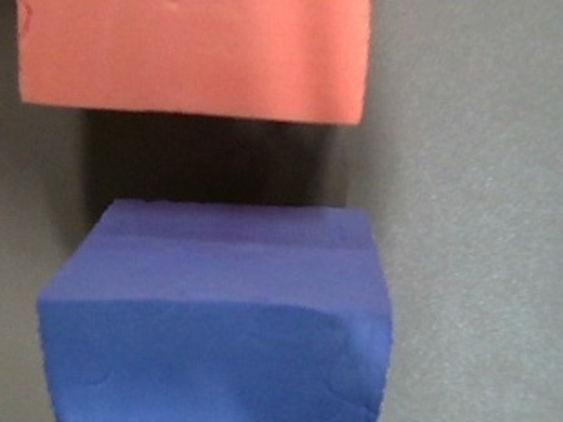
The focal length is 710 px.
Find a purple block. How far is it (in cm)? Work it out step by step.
Position in the image: (215, 335)
Edge pixels: (49, 386), (382, 396)
Apparent span = √((382 − 49)² + (396 − 386)²) = 333 px
True span ≈ 5.9 cm
Distance = focal length × true span ÷ apparent span = 710 × 5.9 ÷ 333 = 12.6 cm
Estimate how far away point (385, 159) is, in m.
0.182
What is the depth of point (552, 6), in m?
0.169
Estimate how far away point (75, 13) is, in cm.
11.6
